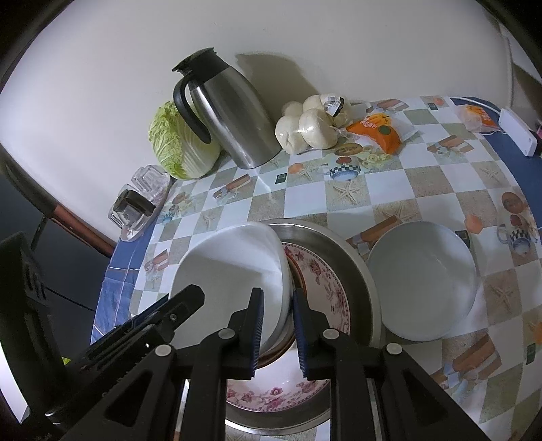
Q: The point at (395, 172) or the point at (329, 298), farther from camera?
A: point at (395, 172)
Q: Could you tell me how far apart the point at (371, 314) and the point at (412, 171) really are, in millimeters? Roughly is fine. Number only.
A: 236
Q: State how much farther from the camera the point at (412, 171) is than the point at (371, 314). (in millimeters) Roughly is fine. Number only.
A: 106
Q: Can you tell how far the point at (349, 106) is from the camera, in millimeters? Roughly is fine. Number only.
A: 335
Q: is the camera less than 80 mm away from the point at (432, 360)
A: No.
Q: How much distance lies between the point at (423, 207) and the point at (329, 298), point to point, in millimeters? Roughly is fine. Number only.
A: 181
